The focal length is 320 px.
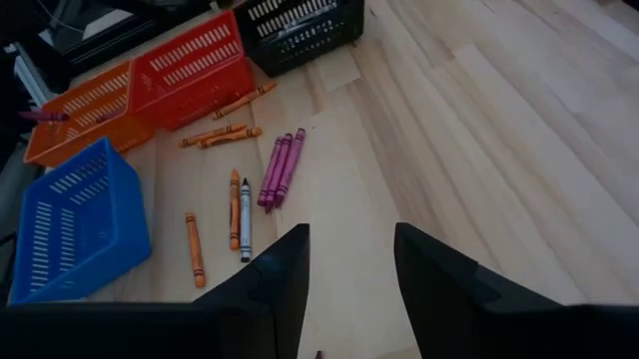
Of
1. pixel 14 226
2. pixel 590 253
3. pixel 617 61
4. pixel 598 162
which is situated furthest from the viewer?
pixel 14 226

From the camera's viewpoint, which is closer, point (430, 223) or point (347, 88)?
point (430, 223)

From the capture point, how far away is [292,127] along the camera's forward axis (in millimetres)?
360

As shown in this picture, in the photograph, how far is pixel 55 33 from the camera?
0.650m

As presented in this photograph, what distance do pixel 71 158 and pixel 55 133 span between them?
0.424 feet

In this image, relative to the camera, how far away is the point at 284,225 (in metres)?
0.301

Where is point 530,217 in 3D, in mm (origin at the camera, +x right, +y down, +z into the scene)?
(155, 28, 240)

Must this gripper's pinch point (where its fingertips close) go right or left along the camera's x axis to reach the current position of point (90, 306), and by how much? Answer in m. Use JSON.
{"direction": "left", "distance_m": 0.036}

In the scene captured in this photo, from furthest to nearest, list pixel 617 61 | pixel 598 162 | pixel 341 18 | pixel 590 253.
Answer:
pixel 341 18, pixel 617 61, pixel 598 162, pixel 590 253

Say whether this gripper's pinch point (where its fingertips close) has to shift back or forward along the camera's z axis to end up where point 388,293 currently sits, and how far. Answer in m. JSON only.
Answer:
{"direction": "forward", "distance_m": 0.135}

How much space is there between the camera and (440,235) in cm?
25.4

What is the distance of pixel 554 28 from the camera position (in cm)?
31.9

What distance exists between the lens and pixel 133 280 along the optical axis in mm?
323

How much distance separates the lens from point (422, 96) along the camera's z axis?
32.6cm

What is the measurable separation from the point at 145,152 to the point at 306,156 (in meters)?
0.230

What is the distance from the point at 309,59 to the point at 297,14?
0.089 metres

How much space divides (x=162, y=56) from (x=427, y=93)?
0.352 m

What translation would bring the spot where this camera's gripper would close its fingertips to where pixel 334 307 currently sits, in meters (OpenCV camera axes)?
(-0.001, 0.081, 0.142)

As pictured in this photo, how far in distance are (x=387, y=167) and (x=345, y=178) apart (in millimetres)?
40

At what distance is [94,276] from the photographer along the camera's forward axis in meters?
0.301

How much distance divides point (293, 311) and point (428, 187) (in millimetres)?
224

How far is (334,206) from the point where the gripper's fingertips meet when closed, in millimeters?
186

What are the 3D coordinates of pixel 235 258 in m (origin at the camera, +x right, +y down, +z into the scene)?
(-0.081, 0.073, 0.300)

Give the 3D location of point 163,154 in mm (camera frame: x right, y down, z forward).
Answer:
(-200, -33, 405)

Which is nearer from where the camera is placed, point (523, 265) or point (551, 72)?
point (523, 265)

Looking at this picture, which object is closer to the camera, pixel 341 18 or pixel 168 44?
pixel 341 18

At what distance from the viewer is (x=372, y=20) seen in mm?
409
